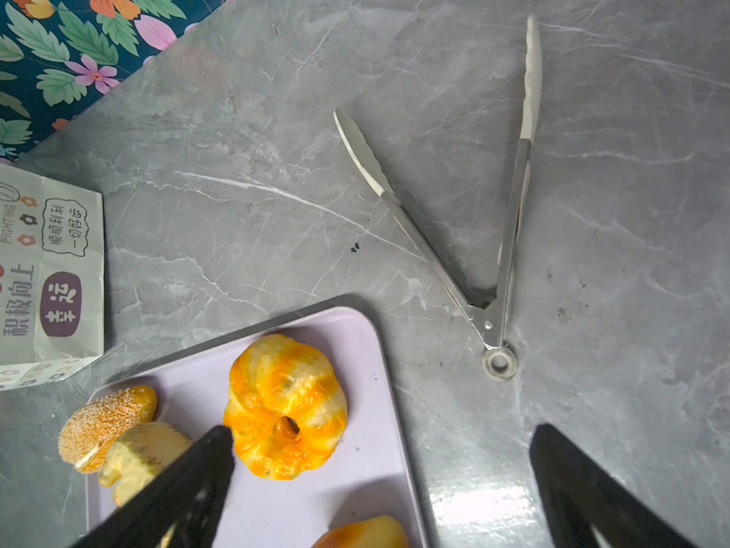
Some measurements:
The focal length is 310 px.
Question: What's the depth of the spot at pixel (653, 86) in this frame?
(A) 28.4cm
(B) 40.9cm
(C) 13.8cm
(D) 19.8cm
Answer: D

Question: How far back from the lens is the spot at pixel (705, 72)?
(A) 18.7cm
(B) 11.6cm
Answer: A

Question: Which has the larger depth value, the spot at pixel (494, 107) or the spot at pixel (50, 78)?
(A) the spot at pixel (494, 107)
(B) the spot at pixel (50, 78)
Answer: B

Question: Kindly provide the distance between the spot at pixel (50, 78) and the spot at pixel (144, 460).
(A) 52.2cm
(B) 13.1cm
(C) 26.2cm
Answer: A

